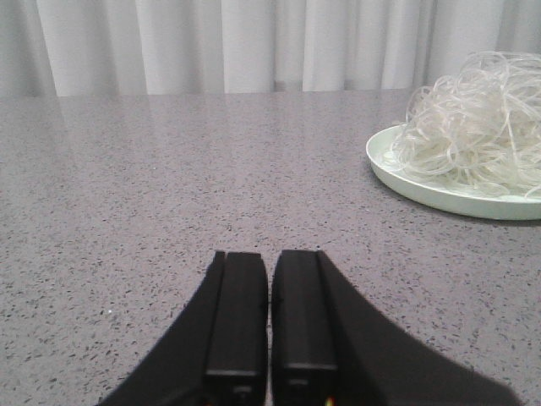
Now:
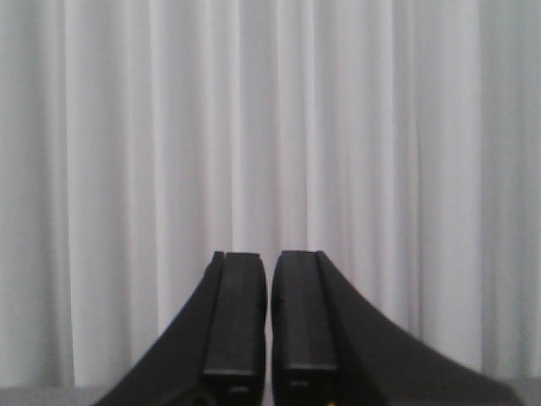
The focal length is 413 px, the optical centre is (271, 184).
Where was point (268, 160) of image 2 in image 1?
out of view
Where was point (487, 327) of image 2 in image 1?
[504, 42]
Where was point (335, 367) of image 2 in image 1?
on the gripper
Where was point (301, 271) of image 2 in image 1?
on the gripper
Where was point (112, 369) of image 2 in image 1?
[96, 89]
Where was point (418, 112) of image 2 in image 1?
out of view
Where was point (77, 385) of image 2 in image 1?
[59, 94]
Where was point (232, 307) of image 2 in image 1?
on the gripper
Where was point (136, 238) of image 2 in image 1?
out of view
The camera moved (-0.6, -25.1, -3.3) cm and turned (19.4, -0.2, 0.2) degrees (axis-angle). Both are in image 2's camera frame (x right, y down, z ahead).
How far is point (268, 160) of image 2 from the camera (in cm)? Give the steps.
In image 1: out of view, so can't triangulate
Estimated depth ≈ 71.5 cm
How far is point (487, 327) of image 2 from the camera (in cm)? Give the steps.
In image 1: (504, 42)
Lens distortion: small
With the camera's turn undone = (504, 42) rotated by (-19.4, 0.2, -0.2) degrees = (493, 186)
Shift in y = 186 − 327 = -141 px
Pixels from centre = 186 − 184 = 2 px
Depth = (focal length × move down − pixels from centre × move ahead) ÷ shift = (413 × (-25.1) − 2 × (-3.3)) ÷ (-141) = (-10366.3 − (-6.6)) ÷ (-141) = -10359.7 ÷ (-141) = 73.5 cm
